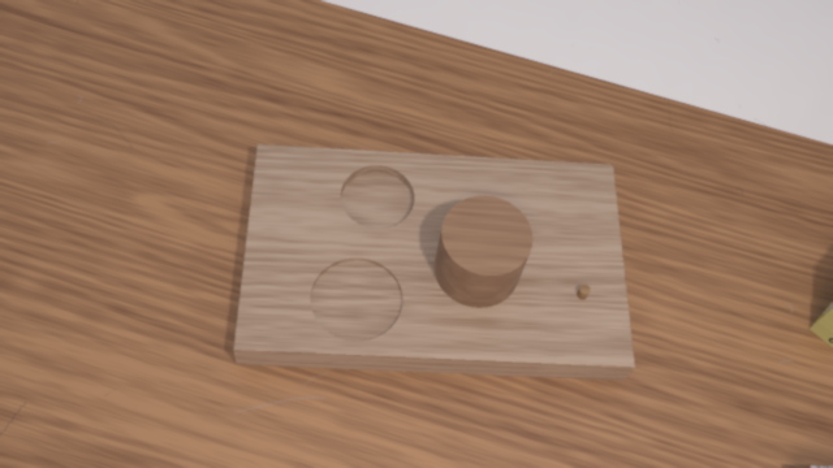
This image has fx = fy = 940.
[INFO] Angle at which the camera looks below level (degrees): 60°
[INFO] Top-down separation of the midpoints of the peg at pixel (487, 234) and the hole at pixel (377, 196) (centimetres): 6.3 cm
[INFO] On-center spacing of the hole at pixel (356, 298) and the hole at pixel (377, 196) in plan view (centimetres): 5.8 cm
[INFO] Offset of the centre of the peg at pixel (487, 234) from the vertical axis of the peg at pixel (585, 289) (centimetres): 5.3 cm
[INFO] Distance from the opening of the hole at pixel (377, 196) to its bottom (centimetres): 0.7 cm
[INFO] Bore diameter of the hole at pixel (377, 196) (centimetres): 3.8 cm
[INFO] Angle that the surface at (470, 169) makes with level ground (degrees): 0°
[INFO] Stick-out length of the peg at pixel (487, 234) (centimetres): 3.4 cm
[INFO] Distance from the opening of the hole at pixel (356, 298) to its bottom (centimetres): 0.3 cm
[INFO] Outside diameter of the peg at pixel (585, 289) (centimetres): 0.5 cm
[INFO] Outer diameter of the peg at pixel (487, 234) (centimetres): 4.2 cm
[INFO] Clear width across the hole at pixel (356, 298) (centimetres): 4.4 cm
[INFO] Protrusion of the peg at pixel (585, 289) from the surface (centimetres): 0.6 cm
